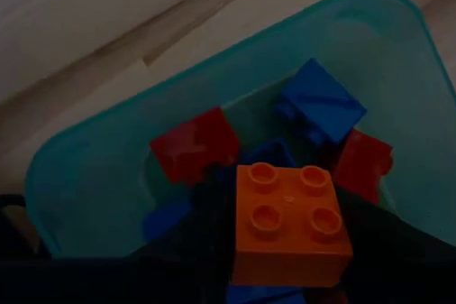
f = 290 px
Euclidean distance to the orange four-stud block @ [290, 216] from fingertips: 1.1 inches
